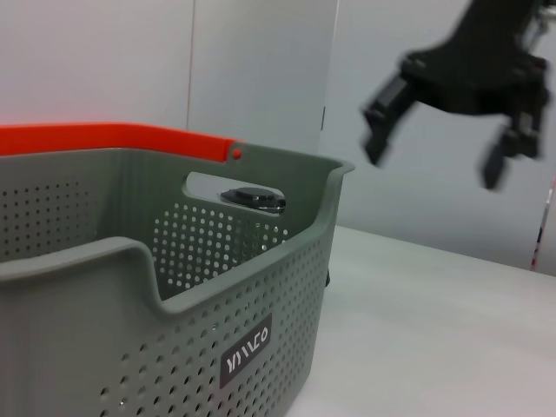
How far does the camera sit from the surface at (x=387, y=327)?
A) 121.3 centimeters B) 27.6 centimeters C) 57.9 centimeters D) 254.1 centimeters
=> C) 57.9 centimeters
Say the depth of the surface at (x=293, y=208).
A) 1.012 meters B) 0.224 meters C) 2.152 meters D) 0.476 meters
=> D) 0.476 meters
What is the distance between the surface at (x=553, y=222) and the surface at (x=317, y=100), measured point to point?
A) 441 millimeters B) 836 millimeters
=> A) 441 millimeters
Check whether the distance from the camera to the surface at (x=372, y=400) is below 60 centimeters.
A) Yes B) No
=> A) Yes
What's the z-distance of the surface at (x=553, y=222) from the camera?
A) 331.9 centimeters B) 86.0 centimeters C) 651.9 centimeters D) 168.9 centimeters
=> B) 86.0 centimeters
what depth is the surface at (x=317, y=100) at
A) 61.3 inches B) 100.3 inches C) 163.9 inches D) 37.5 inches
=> D) 37.5 inches
